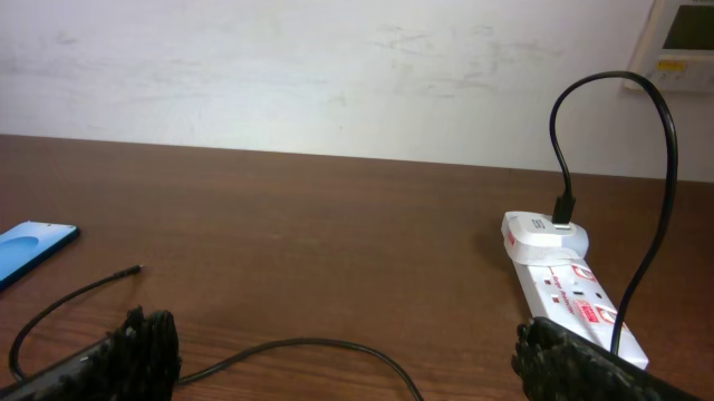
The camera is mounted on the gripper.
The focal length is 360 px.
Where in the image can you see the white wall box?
(682, 32)

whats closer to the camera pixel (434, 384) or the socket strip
pixel (434, 384)

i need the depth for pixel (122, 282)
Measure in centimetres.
35 centimeters

